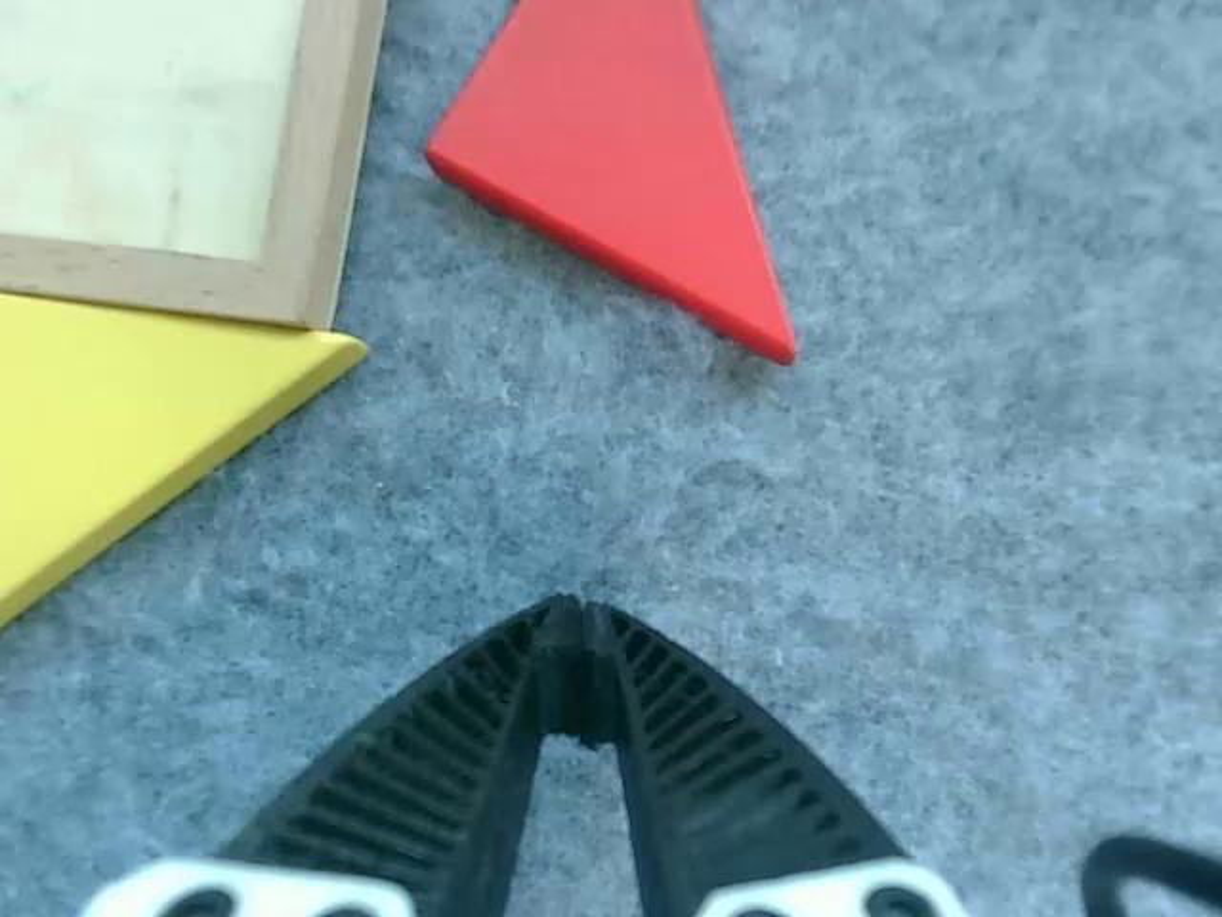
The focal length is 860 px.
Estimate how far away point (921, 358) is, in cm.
13.6
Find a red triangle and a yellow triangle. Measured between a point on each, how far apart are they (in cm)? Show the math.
Red triangle: at (611, 161), depth ≈ 13.5 cm
Yellow triangle: at (115, 449), depth ≈ 13.2 cm
Gap across the image ≈ 8.8 cm
Depth gap = 13.5 - 13.2 = 0.3 cm
Straight-line distance = √(gap across the image² + depth gap²) = √(8.8² + 0.3²) = 8.8 cm
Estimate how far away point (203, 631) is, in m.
0.136
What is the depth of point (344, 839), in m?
0.080
